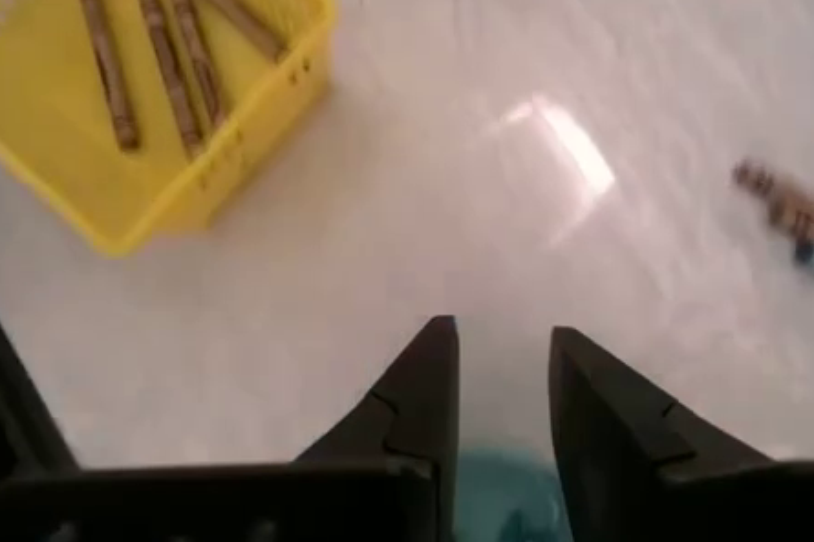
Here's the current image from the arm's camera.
Give the along-axis distance from the fingertip plane to the teal tray at (498, 506). (Unit: cm) Just the number.
=> 8.4
Measure the gap from the fingertips to the yellow tray at (77, 68). (Unit: cm) Just the number.
=> 25.2
